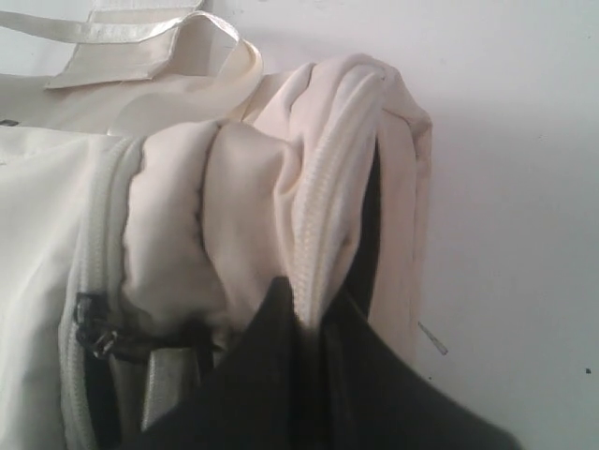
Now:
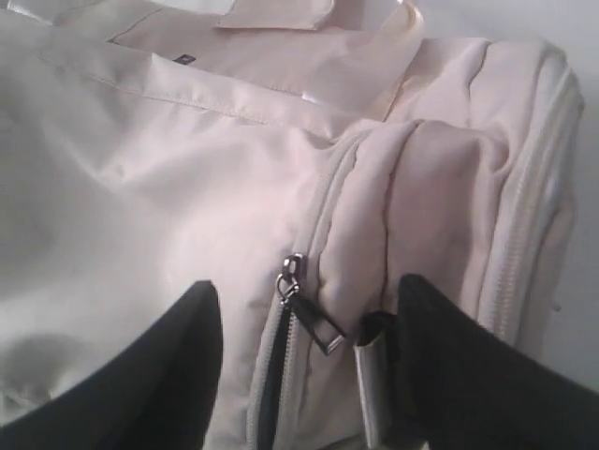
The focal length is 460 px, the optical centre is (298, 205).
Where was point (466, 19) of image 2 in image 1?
[306, 54]
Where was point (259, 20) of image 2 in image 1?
[93, 76]
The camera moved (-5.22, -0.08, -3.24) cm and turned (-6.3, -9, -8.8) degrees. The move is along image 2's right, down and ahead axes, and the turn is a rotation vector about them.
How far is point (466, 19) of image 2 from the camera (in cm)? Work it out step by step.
Match in image 1: (306, 54)
Lens distortion: small
Without the rotation = (306, 54) rotated by (6.3, 9, 8.8) degrees = (410, 1)
Disparity in x = 410 - 466 = -56 px
Pixels from centre = 410 - 298 = 112 px
Depth = (focal length · move right - pixels from centre · move ahead) / disparity = (460 · (-5.22) - 112 · (-3.24)) / (-56) = (-2401.2 - (-362.88)) / (-56) = -2038.32 / (-56) = 36.4 cm
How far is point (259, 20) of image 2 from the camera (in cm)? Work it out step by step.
Match in image 1: (93, 76)
Lens distortion: small
Without the rotation = (93, 76) rotated by (6.3, 9, 8.8) degrees = (193, 4)
Disparity in x = 193 - 259 = -66 px
Pixels from centre = 193 - 298 = -105 px
Depth = (focal length · move right - pixels from centre · move ahead) / disparity = (460 · (-5.22) - (-105) · (-3.24)) / (-66) = (-2401.2 - 340.2) / (-66) = -2741.4 / (-66) = 41.5 cm
